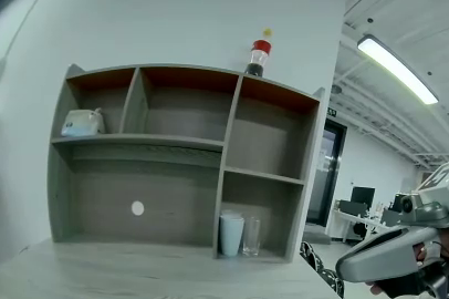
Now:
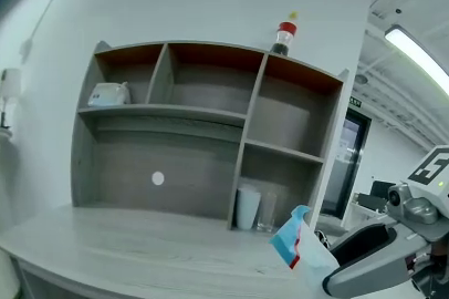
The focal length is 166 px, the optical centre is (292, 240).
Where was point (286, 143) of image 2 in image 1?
[266, 167]
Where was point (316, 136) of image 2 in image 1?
[295, 158]
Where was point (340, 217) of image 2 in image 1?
[323, 225]
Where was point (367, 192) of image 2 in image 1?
[348, 198]
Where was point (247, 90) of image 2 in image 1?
[223, 113]
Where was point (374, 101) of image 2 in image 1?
[348, 109]
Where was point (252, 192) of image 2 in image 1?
[235, 218]
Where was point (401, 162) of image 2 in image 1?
[379, 166]
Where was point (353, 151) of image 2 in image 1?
[331, 158]
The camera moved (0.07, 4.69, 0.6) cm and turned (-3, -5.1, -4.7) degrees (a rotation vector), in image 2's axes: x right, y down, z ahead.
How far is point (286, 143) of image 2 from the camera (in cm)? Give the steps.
In image 1: (266, 167)
Lens distortion: too large to triangulate
Depth by eye: about 55.6 cm
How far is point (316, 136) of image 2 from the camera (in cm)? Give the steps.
In image 1: (295, 158)
Lens distortion: too large to triangulate
Depth by eye: about 55.6 cm
